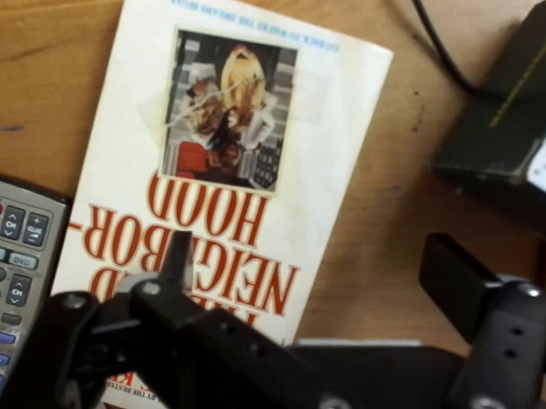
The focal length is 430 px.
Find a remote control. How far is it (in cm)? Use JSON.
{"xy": [6, 224], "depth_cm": 18.7}
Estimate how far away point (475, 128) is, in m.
0.16
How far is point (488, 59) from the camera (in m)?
0.18
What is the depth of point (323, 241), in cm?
17.6
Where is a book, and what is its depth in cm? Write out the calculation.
Location: (241, 91)
Opposite edges: (91, 132), (343, 195)
Apparent size = √((343 - 91)² + (195 - 132)²) = 260 px
Real size ≈ 10.5 cm
Distance = focal length × real size / apparent size = 430 × 10.5 / 260 = 17.4 cm
